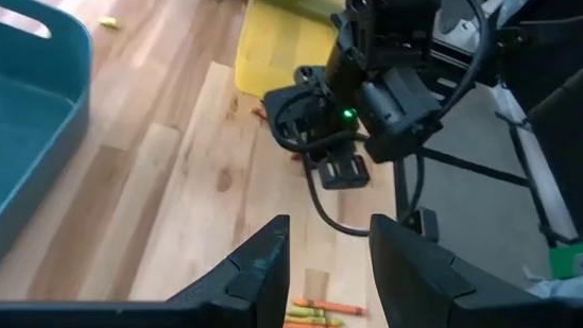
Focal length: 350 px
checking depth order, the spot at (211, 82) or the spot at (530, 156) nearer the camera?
It looks like the spot at (211, 82) is nearer.
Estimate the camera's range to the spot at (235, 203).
Maybe 43.2 cm.
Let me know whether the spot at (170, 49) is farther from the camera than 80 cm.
No.
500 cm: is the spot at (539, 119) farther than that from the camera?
No.
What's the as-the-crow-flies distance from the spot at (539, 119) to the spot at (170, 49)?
Approximately 248.5 cm.
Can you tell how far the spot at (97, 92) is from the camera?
Roughly 45.3 cm from the viewpoint.
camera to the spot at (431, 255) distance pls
I'd say 7.5 cm.
